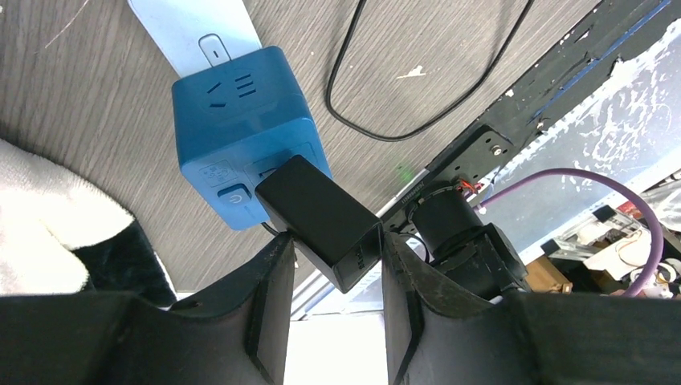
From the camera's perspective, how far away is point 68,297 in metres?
0.034

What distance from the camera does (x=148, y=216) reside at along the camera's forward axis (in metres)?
0.273

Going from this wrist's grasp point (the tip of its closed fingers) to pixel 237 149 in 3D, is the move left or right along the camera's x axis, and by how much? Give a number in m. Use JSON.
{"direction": "left", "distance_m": 0.039}

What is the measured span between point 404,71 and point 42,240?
0.258 metres

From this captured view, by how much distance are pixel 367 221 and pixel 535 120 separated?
0.991 feet

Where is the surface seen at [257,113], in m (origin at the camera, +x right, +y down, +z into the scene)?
(-0.035, -0.034, 0.145)

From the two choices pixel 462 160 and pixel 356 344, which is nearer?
pixel 462 160

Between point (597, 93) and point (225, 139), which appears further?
point (597, 93)

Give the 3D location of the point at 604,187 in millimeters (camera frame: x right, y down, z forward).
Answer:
(446, -13, 580)

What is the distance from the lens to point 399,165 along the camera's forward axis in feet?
1.109

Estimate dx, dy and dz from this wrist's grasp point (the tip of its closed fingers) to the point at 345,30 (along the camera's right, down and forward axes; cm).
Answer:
(0.6, -11.8, 6.1)

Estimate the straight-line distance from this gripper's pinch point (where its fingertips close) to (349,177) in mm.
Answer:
180

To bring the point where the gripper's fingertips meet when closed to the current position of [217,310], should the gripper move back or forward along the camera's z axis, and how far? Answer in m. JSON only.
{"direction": "back", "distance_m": 0.086}

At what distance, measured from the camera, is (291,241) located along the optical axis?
131mm

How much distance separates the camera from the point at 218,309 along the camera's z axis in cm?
6.5

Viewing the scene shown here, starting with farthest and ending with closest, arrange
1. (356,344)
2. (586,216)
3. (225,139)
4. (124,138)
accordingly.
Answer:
(586,216) → (356,344) → (124,138) → (225,139)

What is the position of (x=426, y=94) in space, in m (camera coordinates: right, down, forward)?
(0.068, -0.080, 0.275)

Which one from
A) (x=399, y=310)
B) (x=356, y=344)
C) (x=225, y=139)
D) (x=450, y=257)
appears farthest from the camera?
(x=356, y=344)

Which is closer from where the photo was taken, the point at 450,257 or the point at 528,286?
the point at 528,286

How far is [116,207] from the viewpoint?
0.795 ft

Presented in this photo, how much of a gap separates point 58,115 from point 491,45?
0.287 metres

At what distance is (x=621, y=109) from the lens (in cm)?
39.4

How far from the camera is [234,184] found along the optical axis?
0.502 ft

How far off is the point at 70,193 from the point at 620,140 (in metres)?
0.596

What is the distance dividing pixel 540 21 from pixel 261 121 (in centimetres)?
23.9

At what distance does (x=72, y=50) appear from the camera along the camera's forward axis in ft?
0.552

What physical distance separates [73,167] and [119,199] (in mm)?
39
